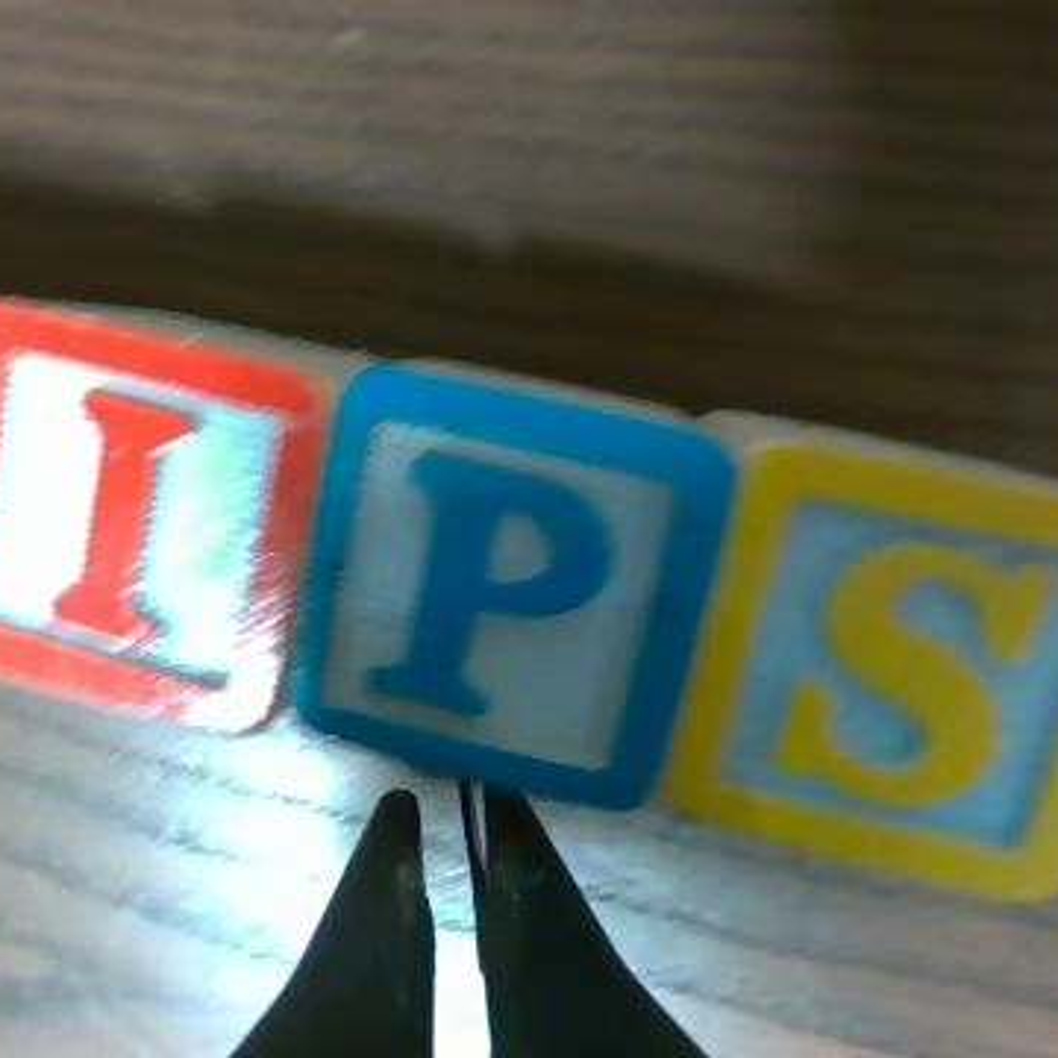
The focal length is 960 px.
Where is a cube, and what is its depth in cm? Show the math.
Pixel: (139, 436)
Edges: (90, 701), (153, 330)
Apparent size = √((153 − 90)² + (701 − 330)²) = 376 px
Real size ≈ 3.0 cm
Depth = focal length × real size / apparent size = 960 × 3.0 / 376 = 7.7 cm
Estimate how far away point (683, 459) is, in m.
0.067
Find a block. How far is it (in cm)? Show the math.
Pixel: (950, 589)
Edges: (855, 862), (955, 460)
Apparent size = √((955 − 855)² + (862 − 460)²) = 414 px
Real size ≈ 3.1 cm
Depth = focal length × real size / apparent size = 960 × 3.1 / 414 = 7.2 cm
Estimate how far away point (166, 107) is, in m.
0.099
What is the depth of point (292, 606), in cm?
7.4
